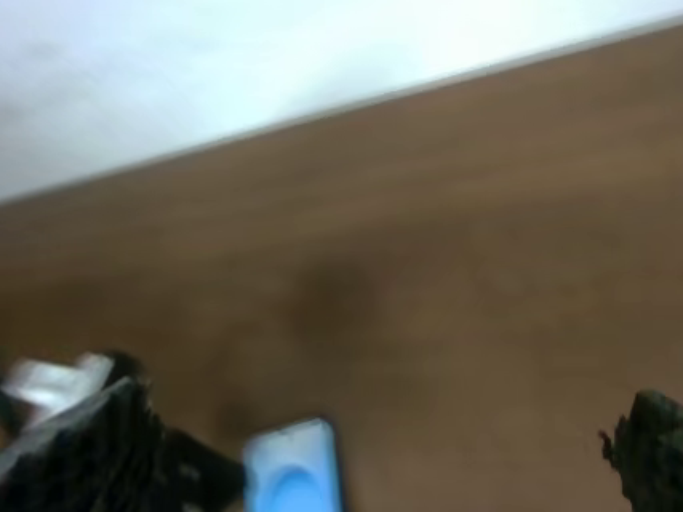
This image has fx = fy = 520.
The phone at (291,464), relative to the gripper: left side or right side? left
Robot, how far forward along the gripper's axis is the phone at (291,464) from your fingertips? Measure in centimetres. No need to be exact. 20
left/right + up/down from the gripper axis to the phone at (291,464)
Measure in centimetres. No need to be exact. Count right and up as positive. -7, -25
